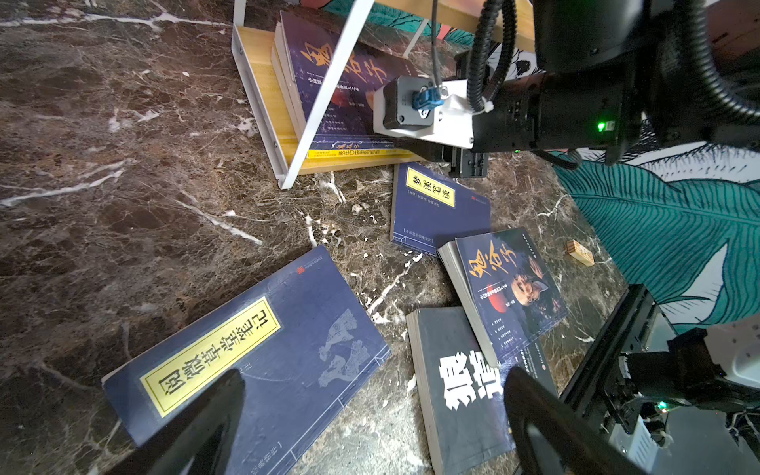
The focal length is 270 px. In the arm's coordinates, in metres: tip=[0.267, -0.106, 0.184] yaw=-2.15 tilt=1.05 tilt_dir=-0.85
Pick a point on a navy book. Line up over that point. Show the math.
Navy book: pixel (439, 211)
Spot straight below the gripper: (284, 391)
Gap right in the picture: about 0.195 m
Gap up in the picture: about 0.221 m
Picture right, in the arm's axes = (cos(yaw), sin(yaw)) = (cos(-2.15), sin(-2.15)) = (-0.547, -0.837)
Picture up, in the arm's axes = (-sin(yaw), cos(yaw)) = (0.837, -0.547)
Move = gap right * picture right + gap up * picture up = 0.195 * (-0.547, -0.837) + 0.221 * (0.837, -0.547) = (0.078, -0.284) m
Target = tip + move = (0.267, -0.106) + (0.078, -0.284) = (0.345, -0.390) m
Length of the move = sqrt(0.078^2 + (-0.284)^2) = 0.295 m
Lined up before moving (within 0.02 m)? 0.295 >= 0.02, so no
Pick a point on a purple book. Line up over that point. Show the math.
Purple book: pixel (373, 68)
Spot straight below the gripper: (284, 391)
Gap right in the picture: about 0.050 m
Gap up in the picture: about 0.355 m
Picture right, in the arm's axes = (cos(yaw), sin(yaw)) = (cos(-2.15), sin(-2.15)) = (-0.547, -0.837)
Picture up, in the arm's axes = (-sin(yaw), cos(yaw)) = (0.837, -0.547)
Move = gap right * picture right + gap up * picture up = 0.050 * (-0.547, -0.837) + 0.355 * (0.837, -0.547) = (0.270, -0.236) m
Target = tip + move = (0.267, -0.106) + (0.270, -0.236) = (0.537, -0.342) m
Length of the move = sqrt(0.270^2 + (-0.236)^2) = 0.359 m
Lined up before moving (within 0.02 m)? 0.359 >= 0.02, so no
